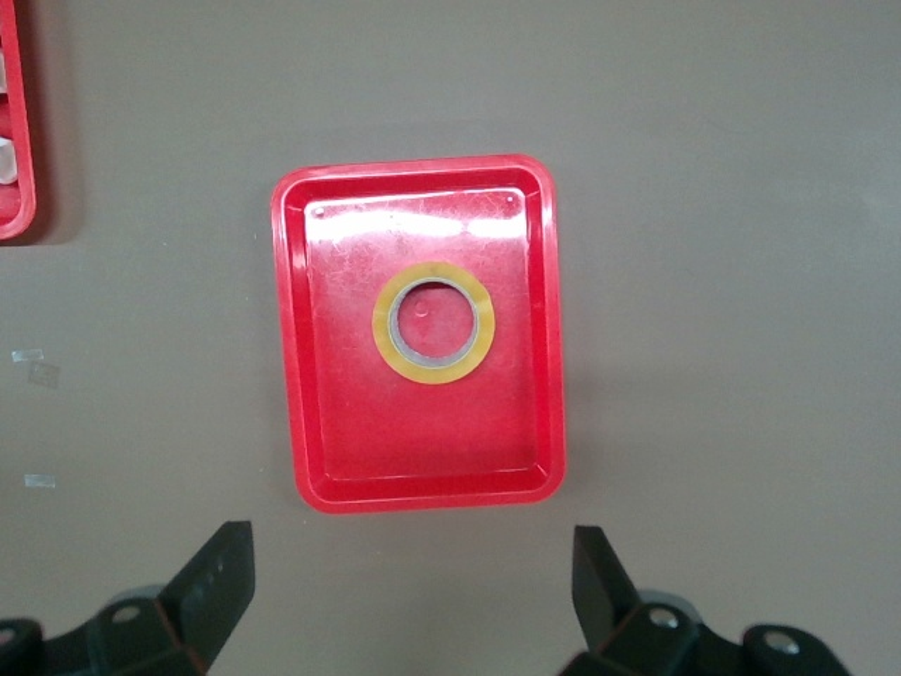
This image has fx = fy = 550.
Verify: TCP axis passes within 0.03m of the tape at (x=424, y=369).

Yes

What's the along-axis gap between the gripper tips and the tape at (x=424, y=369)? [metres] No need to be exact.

0.34

